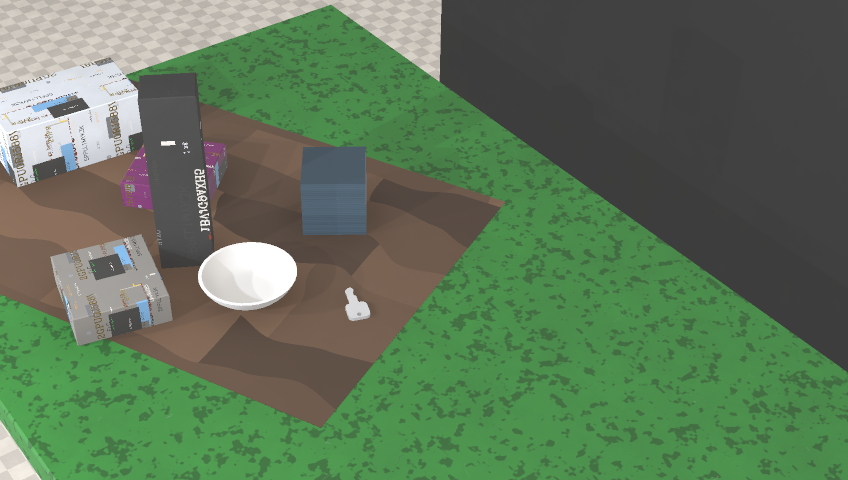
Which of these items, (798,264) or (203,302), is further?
(798,264)

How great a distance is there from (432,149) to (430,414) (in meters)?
0.347

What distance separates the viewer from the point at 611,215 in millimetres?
1199

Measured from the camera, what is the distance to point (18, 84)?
1244 mm

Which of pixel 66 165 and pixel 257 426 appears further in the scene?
pixel 66 165

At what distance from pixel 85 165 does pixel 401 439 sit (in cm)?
45.1

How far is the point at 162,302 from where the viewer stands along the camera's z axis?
106.5cm

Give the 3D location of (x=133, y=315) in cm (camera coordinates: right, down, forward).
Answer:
(-23.0, 6.0, 106.1)

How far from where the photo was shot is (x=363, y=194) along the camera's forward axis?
3.756ft

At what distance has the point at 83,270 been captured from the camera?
3.560 ft

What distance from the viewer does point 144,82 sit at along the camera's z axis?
41.14 inches

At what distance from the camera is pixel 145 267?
3.573 feet

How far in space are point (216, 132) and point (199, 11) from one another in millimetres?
1925

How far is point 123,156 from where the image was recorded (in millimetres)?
1259

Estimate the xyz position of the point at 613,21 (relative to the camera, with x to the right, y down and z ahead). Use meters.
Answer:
(0.194, -0.224, 1.372)

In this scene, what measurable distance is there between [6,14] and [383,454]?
2.438 meters

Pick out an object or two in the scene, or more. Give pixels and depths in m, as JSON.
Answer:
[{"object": "cube", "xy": [333, 190], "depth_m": 1.141}, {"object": "box", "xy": [176, 167], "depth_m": 1.069}]

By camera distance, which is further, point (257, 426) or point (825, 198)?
point (825, 198)
